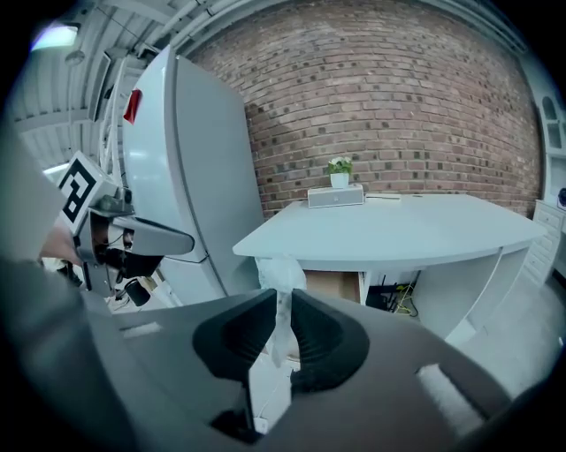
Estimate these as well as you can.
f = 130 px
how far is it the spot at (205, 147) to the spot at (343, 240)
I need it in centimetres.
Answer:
~55.7cm
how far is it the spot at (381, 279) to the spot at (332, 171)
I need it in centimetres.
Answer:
~77.5cm
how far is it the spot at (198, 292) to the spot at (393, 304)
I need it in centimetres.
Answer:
~112.6cm
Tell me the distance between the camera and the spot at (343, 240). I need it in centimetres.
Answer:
~29.4cm
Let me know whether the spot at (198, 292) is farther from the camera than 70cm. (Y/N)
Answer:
N
